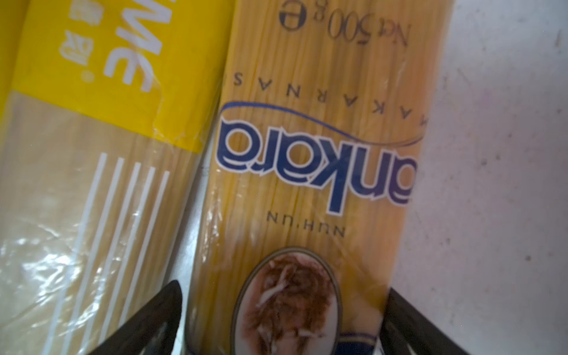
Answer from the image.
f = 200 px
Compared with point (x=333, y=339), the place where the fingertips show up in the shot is higher.
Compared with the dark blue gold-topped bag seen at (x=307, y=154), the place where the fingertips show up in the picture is lower.
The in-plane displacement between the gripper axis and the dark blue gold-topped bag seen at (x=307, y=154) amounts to 1.3 centimeters right and 6.3 centimeters up.
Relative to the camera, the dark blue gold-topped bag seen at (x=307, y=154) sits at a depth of 6.8 centimeters.
